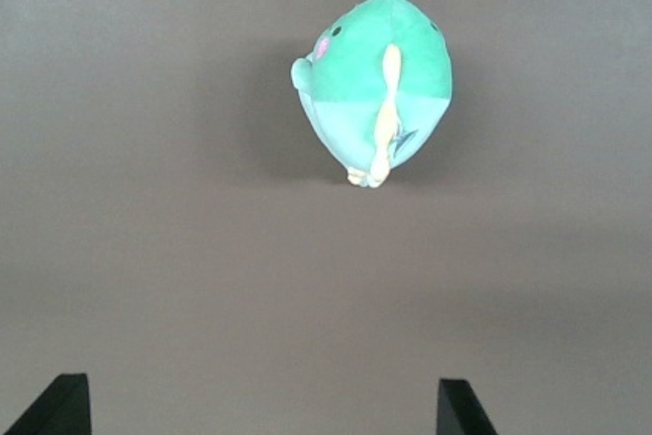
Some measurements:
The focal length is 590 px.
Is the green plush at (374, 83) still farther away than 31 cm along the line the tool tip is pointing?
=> no
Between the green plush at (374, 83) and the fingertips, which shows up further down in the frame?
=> the fingertips
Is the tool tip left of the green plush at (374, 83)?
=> yes
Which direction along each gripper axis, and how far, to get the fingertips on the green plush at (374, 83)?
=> right 5.7 cm; up 9.5 cm; forward 24.7 cm
